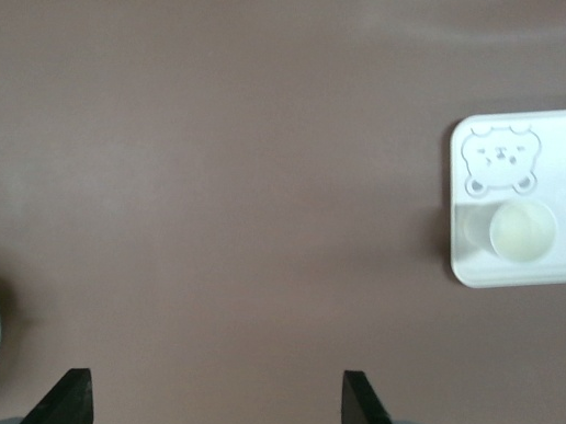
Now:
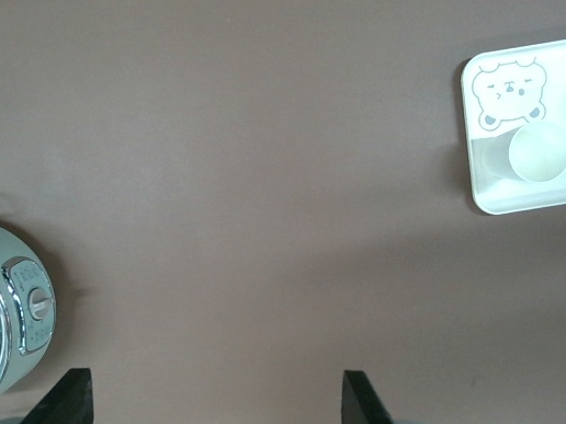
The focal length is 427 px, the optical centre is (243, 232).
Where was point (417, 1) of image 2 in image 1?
[412, 53]
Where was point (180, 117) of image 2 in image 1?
[150, 151]
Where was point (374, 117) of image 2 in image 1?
[355, 171]
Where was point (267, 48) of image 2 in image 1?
[248, 87]
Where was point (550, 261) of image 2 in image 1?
[525, 339]
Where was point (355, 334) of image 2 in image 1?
[314, 395]
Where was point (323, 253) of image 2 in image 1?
[287, 308]
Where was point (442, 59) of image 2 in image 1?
[433, 117]
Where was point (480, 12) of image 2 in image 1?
[478, 72]
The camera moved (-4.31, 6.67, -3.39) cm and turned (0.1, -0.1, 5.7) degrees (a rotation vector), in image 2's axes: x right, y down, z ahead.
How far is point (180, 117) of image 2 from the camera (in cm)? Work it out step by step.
Match in image 1: (150, 151)
Lens distortion: small
Corrected for the turn = (150, 151) rotated by (-0.1, 0.1, -5.7) degrees = (143, 161)
Disparity in y = 161 - 117 = 44 px
Pixels from centre = 161 - 232 = -71 px
Depth = (focal length * move down - pixels from centre * move ahead) / disparity = (427 * 6.67 - (-71) * (-3.39)) / 44 = (2848.09 - 240.69) / 44 = 2607.4 / 44 = 59.3 cm
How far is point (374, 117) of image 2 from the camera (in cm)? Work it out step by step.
Match in image 1: (355, 171)
Lens distortion: small
Corrected for the turn = (355, 171) rotated by (-0.1, 0.1, -5.7) degrees = (349, 161)
Disparity in y = 161 - 117 = 44 px
Pixels from centre = 161 - 232 = -71 px
Depth = (focal length * move down - pixels from centre * move ahead) / disparity = (427 * 6.67 - (-71) * (-3.39)) / 44 = (2848.09 - 240.69) / 44 = 2607.4 / 44 = 59.3 cm
